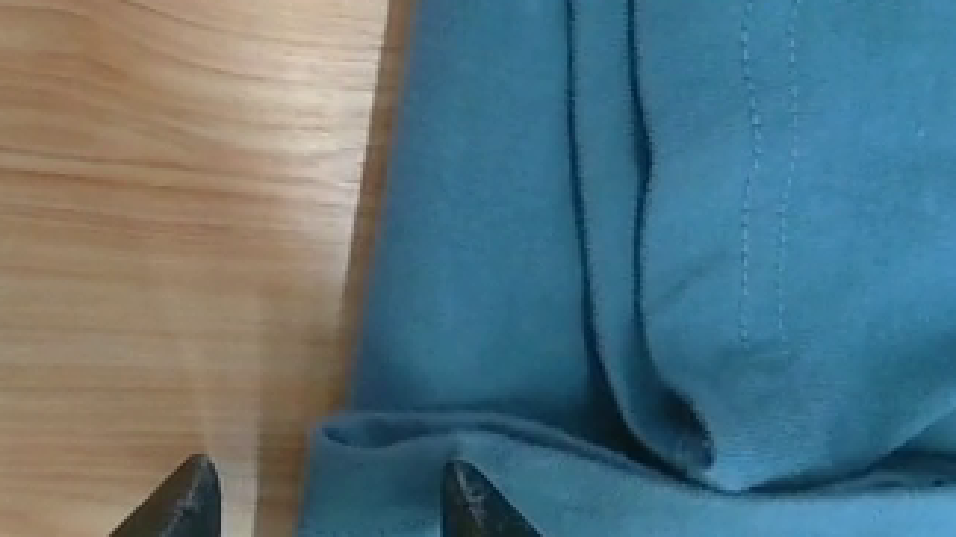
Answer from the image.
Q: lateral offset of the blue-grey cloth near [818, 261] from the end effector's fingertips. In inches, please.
Right 2.5 inches.
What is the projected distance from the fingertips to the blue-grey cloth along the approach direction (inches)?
Around 0.9 inches.
